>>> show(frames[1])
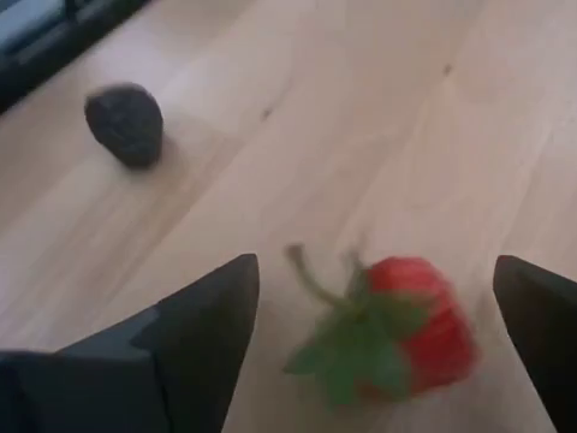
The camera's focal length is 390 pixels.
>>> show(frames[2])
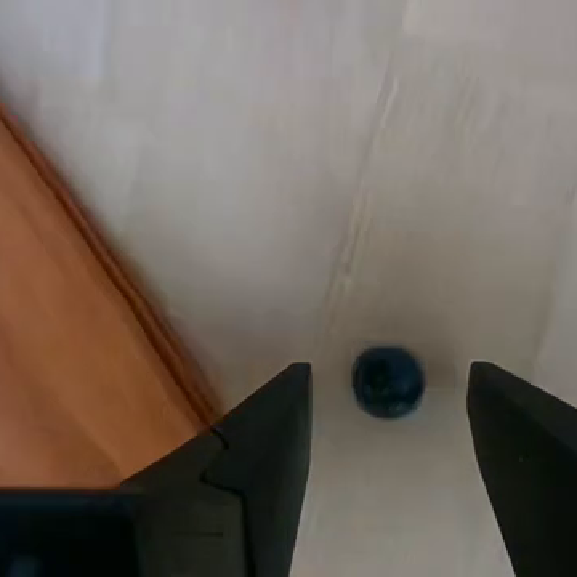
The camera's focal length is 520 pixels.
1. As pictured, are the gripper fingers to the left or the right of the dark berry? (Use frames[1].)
right
